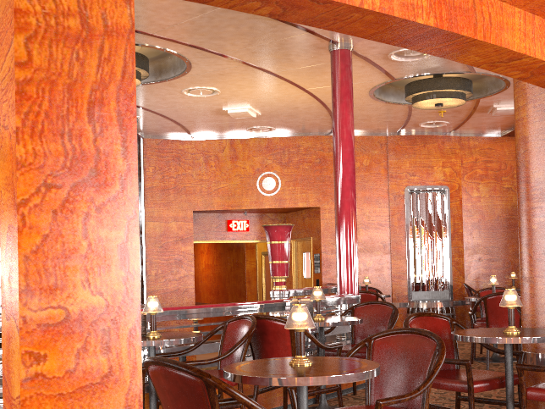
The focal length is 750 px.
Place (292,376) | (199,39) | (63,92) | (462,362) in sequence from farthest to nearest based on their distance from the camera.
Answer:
1. (199,39)
2. (462,362)
3. (292,376)
4. (63,92)

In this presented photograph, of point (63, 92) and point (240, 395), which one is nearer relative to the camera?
point (63, 92)

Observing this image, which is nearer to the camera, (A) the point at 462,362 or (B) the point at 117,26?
(B) the point at 117,26

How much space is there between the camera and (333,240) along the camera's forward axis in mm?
11589

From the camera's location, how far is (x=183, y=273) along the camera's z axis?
11628 millimetres

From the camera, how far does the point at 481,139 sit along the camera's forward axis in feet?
39.8

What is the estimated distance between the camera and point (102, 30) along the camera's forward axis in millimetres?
2192

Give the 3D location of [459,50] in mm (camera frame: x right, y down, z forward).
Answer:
(820, -672, 3305)

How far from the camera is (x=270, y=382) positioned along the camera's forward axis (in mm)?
2744

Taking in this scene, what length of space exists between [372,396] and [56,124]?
2.16m

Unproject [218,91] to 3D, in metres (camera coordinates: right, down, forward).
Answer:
(-0.62, -1.31, 8.83)

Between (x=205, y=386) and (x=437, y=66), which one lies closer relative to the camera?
(x=205, y=386)

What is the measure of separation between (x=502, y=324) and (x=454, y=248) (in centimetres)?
417

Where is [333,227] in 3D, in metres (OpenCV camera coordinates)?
(0.95, 0.36, 11.61)

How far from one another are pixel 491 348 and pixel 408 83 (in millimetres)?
4914

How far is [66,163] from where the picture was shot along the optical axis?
2.10m

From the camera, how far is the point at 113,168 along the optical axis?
7.12 ft

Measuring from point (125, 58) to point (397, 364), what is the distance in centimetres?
206

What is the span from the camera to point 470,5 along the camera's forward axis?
10.3 feet

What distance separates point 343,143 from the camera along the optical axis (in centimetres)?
701

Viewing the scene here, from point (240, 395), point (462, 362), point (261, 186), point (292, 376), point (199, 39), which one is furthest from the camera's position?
point (261, 186)

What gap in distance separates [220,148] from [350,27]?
351 inches

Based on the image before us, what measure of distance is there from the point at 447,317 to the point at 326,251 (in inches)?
266
